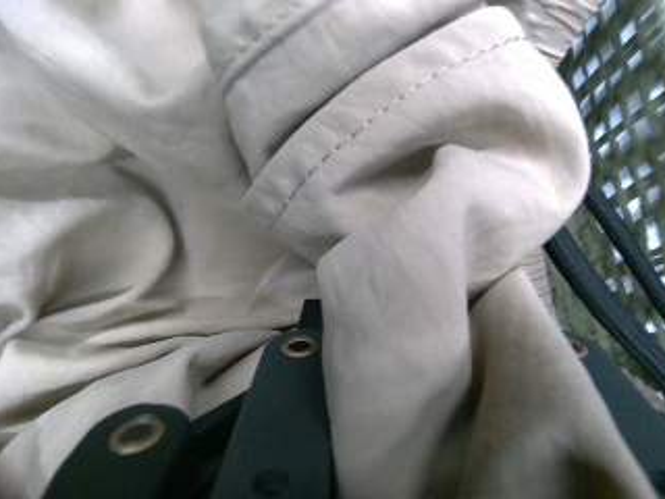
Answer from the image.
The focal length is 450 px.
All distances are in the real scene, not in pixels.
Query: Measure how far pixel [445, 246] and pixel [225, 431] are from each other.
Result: About 4.6 centimetres.
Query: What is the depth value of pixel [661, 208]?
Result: About 18.7 centimetres.
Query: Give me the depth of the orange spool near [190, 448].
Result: Not in frame.
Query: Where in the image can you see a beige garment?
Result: [422, 344]
